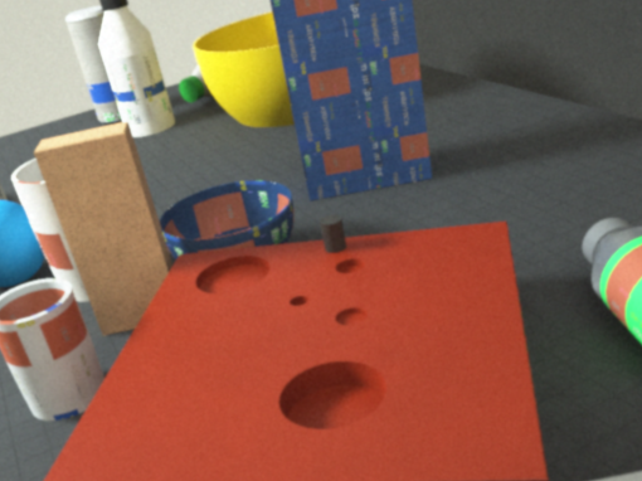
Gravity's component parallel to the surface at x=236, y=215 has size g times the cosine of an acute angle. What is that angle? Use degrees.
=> 27
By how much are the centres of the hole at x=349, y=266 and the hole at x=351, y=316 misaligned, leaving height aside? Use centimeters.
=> 5
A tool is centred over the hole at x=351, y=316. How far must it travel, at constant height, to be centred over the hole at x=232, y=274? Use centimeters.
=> 10
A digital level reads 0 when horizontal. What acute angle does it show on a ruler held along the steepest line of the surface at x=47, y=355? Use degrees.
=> 89
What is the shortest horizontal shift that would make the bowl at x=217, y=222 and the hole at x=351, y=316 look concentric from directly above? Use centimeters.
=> 18
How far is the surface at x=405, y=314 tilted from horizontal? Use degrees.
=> 0
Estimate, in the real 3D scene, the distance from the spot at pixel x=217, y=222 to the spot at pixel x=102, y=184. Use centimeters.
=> 14
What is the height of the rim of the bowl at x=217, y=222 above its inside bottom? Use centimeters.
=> 4
